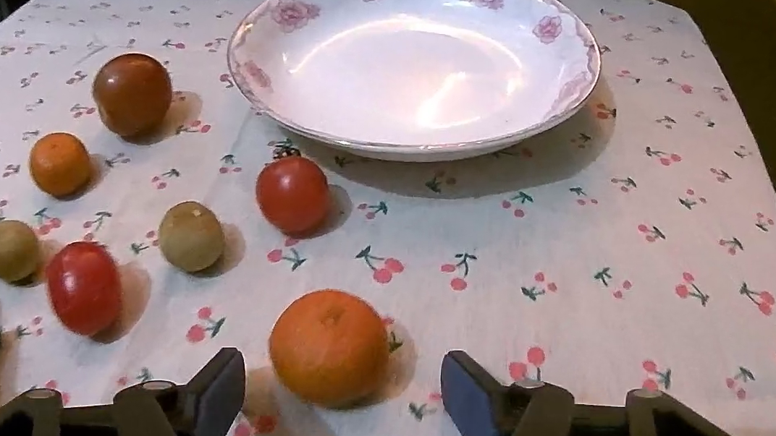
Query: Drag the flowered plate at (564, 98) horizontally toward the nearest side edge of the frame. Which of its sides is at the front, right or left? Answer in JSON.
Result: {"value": "right"}
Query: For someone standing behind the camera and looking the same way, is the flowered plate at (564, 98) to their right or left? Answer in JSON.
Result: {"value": "right"}
